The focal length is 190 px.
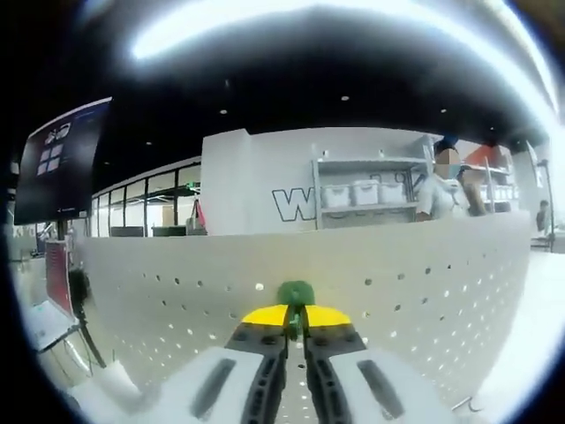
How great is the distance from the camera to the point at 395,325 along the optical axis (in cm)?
11.4

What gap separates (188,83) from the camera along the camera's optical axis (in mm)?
1505

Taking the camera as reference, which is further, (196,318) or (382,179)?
(382,179)

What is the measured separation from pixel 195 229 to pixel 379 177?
277.1 centimetres

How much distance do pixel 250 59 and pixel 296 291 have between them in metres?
2.15

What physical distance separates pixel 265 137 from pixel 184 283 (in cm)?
291.3

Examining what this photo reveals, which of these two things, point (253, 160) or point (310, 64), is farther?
point (253, 160)

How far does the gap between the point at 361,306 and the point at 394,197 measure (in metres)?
2.19

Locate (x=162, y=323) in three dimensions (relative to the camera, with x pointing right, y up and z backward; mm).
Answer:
(-136, -111, -134)

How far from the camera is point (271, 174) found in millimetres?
2672

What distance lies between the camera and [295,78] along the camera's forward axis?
1.70 metres

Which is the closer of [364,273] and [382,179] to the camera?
[364,273]

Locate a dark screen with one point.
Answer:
[56, 163]

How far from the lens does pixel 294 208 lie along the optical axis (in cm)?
263.6

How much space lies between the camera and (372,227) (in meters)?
0.12

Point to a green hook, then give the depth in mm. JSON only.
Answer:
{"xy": [295, 292], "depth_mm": 119}

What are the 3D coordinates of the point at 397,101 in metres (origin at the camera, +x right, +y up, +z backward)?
(1.467, 1.633, -1.962)

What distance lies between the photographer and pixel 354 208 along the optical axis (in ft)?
6.46

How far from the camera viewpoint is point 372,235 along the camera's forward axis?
0.12m
